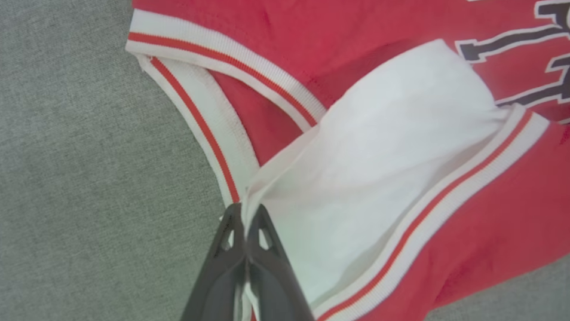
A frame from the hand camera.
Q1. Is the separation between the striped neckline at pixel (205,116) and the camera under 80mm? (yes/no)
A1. no

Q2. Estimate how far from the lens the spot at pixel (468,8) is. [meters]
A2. about 0.154m

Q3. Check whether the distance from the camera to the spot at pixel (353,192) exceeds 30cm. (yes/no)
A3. no

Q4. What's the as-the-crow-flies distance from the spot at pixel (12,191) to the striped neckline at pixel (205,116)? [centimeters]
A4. about 11.3cm

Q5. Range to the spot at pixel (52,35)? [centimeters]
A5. about 14.1cm

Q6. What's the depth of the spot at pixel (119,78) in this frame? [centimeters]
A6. about 14.3cm

